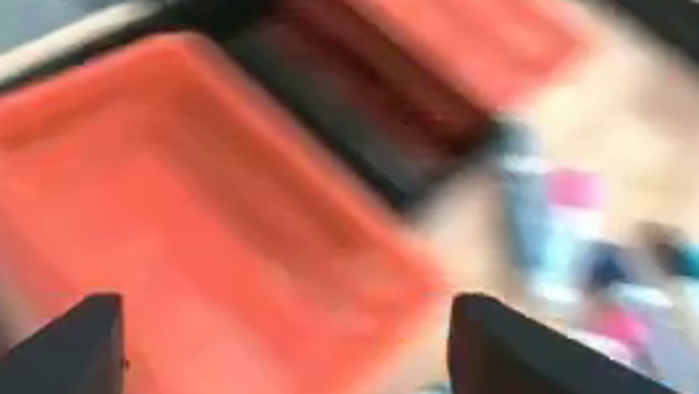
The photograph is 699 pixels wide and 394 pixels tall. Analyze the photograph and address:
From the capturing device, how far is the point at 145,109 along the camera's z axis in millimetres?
350

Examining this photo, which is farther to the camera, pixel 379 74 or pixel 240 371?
pixel 379 74

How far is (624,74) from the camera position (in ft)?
1.98

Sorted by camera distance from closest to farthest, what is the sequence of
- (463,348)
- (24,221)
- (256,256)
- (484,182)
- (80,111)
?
(463,348) < (24,221) < (80,111) < (256,256) < (484,182)

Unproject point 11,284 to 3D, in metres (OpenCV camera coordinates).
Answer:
(-0.125, 0.033, 0.299)

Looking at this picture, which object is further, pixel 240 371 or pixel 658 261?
pixel 658 261

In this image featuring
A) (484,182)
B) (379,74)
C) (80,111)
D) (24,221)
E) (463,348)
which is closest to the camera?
(463,348)

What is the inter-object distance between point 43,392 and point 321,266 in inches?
10.70

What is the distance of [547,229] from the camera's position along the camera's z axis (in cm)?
43.4

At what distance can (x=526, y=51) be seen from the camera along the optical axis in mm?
499

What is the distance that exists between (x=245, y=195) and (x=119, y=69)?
7.4 cm

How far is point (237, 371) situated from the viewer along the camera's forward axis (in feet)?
1.05

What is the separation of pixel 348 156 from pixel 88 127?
14.0 centimetres

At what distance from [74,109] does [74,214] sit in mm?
43

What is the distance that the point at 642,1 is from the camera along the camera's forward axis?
66.1 centimetres

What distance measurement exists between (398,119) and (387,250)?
0.12m

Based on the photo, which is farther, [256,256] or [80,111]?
[256,256]

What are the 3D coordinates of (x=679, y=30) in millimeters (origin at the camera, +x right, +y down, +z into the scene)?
(234, -121, 656)

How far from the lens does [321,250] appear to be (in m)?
0.34

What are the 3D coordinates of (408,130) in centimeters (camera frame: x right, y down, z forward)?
(2.7, -3.3, 43.1)

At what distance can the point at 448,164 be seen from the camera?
1.391 feet

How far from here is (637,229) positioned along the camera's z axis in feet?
1.61

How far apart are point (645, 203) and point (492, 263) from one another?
13.6cm
